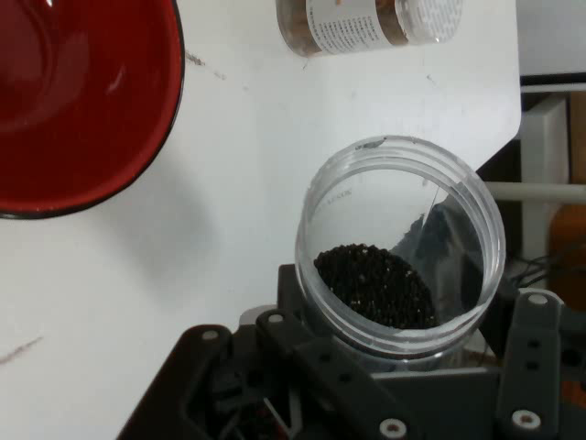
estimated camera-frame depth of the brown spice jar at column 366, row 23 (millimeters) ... 375
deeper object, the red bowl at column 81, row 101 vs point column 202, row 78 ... point column 202, row 78
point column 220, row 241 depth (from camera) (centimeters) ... 39.9
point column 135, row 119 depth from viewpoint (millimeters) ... 283
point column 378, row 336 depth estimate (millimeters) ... 160
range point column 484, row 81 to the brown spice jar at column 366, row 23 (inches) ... 15.4
